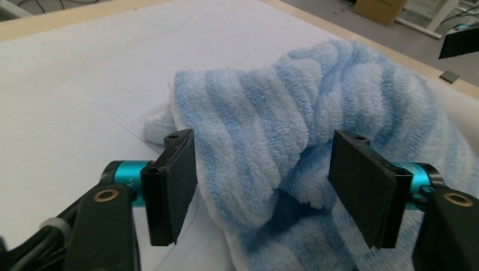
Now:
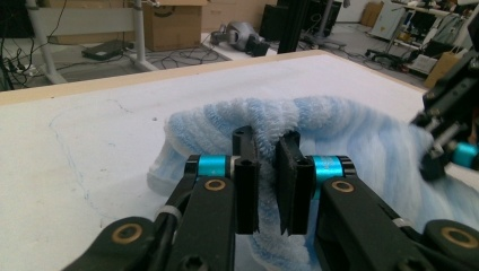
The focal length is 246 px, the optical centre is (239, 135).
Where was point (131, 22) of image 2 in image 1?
out of view
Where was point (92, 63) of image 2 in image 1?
out of view
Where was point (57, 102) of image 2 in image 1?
out of view
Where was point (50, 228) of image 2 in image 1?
out of view
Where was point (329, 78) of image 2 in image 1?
[224, 35]
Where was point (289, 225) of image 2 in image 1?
on the gripper
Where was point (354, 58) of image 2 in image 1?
out of view
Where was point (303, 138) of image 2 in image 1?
moved
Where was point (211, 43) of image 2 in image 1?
out of view
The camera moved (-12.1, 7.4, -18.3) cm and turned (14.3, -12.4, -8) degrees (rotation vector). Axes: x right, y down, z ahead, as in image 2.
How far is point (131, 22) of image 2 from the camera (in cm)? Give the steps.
Same point in image 1: out of view, so can't triangulate
Depth by eye: about 167.8 cm
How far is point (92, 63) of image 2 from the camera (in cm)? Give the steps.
Same point in image 1: out of view, so can't triangulate
Depth by eye: about 183.3 cm
